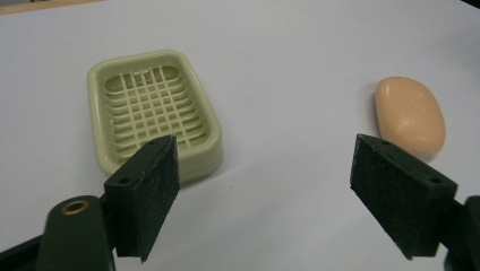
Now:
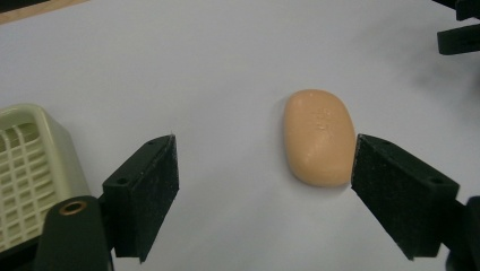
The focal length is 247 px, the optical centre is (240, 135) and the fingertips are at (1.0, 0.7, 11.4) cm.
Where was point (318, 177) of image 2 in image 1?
[411, 144]
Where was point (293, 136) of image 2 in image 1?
[389, 108]
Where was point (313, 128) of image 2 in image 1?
[407, 104]
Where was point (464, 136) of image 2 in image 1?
out of view
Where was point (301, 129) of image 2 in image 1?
[395, 104]
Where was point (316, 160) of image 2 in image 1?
[409, 129]
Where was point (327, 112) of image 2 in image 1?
[419, 94]
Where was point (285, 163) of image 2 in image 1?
[377, 130]
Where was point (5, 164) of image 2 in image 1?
[153, 92]
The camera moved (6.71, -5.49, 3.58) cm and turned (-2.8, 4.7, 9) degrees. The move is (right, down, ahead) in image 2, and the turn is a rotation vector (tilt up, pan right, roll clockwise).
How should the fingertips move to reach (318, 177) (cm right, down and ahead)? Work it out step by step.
In image 1: (411, 144)
Lens distortion: small
Corrected for the turn = (411, 144) rotated by (2.8, -4.7, -9) degrees = (381, 108)
Disparity in y = 108 - 177 = -69 px
Pixels from centre = 108 - 135 = -27 px
Depth = (focal length · move down - pixels from centre · move ahead) / disparity = (247 · (-5.49) - (-27) · 3.58) / (-69) = (-1356.03 - (-96.66)) / (-69) = -1259.37 / (-69) = 18.3 cm
Right of the camera = (x - centre x) · depth / focal length = (318 - 240) · 18.3 / 247 = 5.8 cm
Down from the camera = (y - centre y) · depth / focal length = (177 - 135) · 18.3 / 247 = 3.1 cm
Offset = (right, down, depth) - fingertips = (5.8, 3.1, 18.3) - (1.0, 0.7, 11.4) = (4.8, 2.4, 6.9) cm
If I closed now, would that point be between the fingertips? no
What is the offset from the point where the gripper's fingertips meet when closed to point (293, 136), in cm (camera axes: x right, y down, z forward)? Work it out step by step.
In image 1: (389, 108)
Lens distortion: small
Corrected for the turn = (389, 108) rotated by (2.8, -4.7, -9) degrees = (357, 77)
Disparity in x = 357 - 293 = 64 px
Pixels from centre = 357 - 240 = 117 px
Depth = (focal length · move right - pixels from centre · move ahead) / disparity = (247 · 6.71 - 117 · 3.58) / 64 = (1657.37 - 418.86) / 64 = 1238.51 / 64 = 19.4 cm
Right of the camera = (x - centre x) · depth / focal length = (293 - 240) · 19.4 / 247 = 4.2 cm
Down from the camera = (y - centre y) · depth / focal length = (136 - 135) · 19.4 / 247 = 0.1 cm
Offset = (right, down, depth) - fingertips = (4.2, 0.1, 19.4) - (1.0, 0.7, 11.4) = (3.2, -0.6, 8.0) cm
If I closed now, would that point be between the fingertips? no
